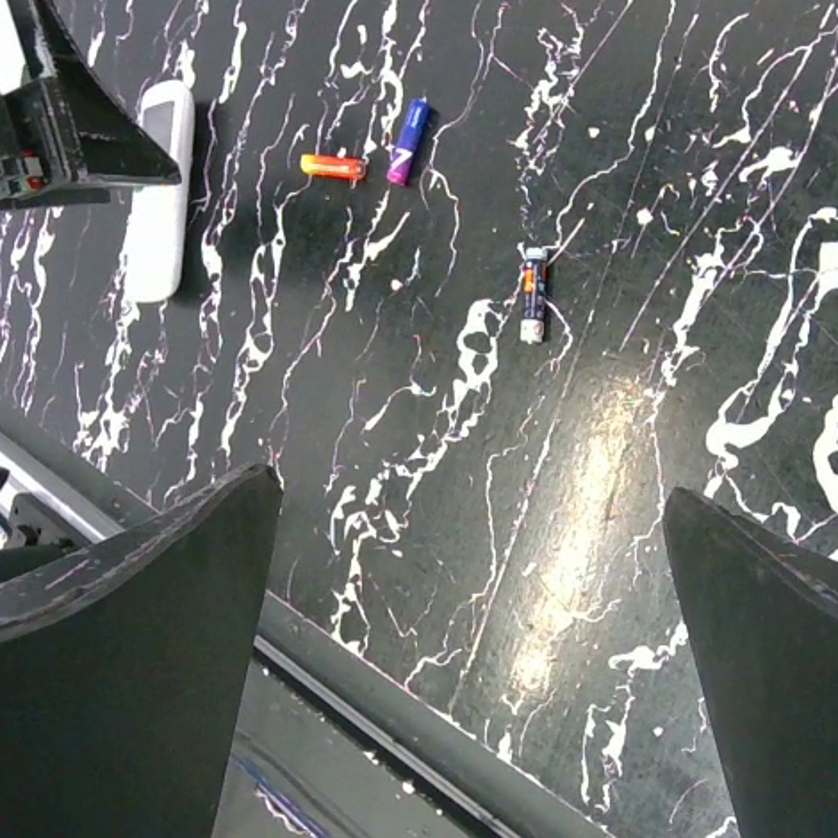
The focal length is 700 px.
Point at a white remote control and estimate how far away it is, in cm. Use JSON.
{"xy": [156, 227], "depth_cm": 45.2}
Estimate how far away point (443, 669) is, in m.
0.348
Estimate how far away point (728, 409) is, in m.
0.280
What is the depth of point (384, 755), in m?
0.368
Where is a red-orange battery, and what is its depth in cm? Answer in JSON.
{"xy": [314, 164], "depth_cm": 39.5}
